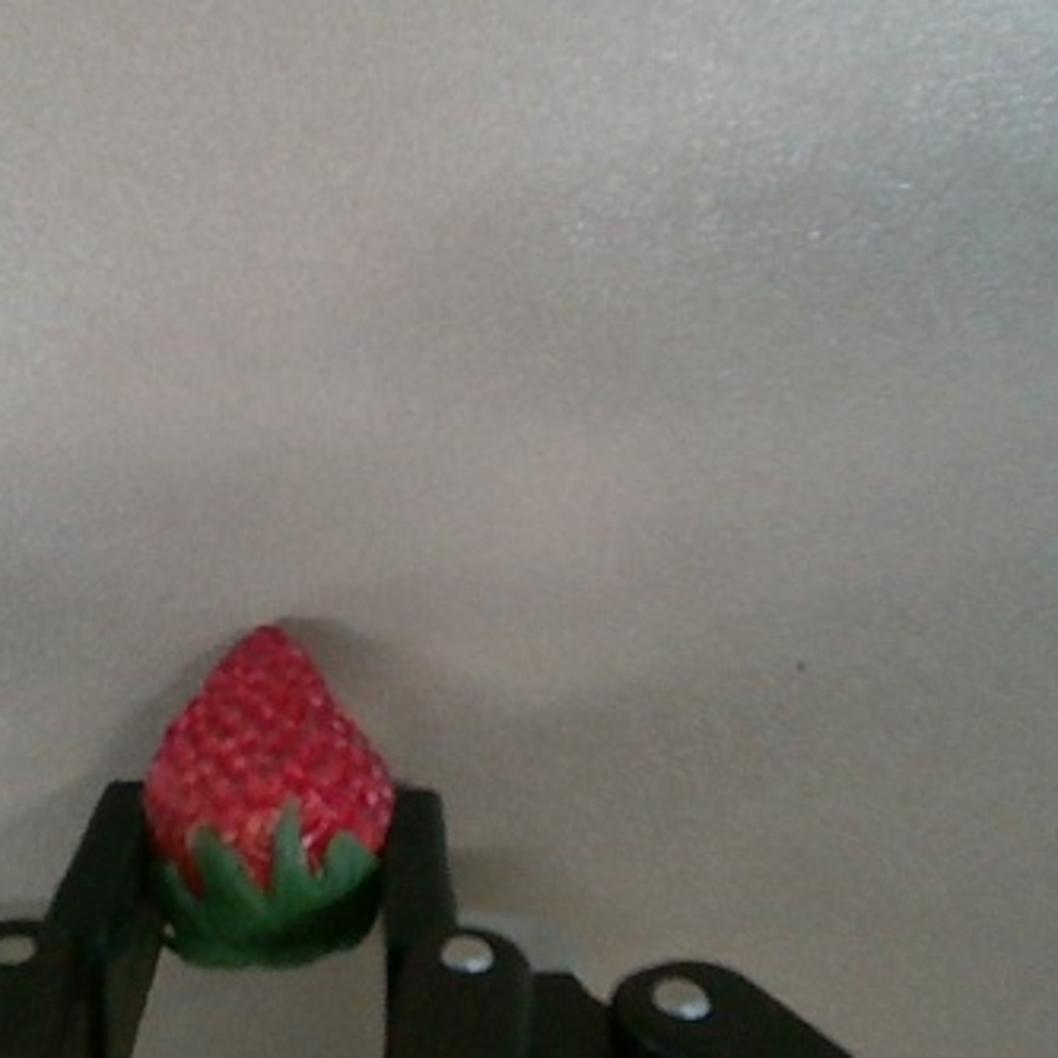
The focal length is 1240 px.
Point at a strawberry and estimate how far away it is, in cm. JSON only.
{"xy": [268, 792], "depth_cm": 14.0}
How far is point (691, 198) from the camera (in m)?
0.151
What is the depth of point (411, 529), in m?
0.156
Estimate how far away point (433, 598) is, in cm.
15.7
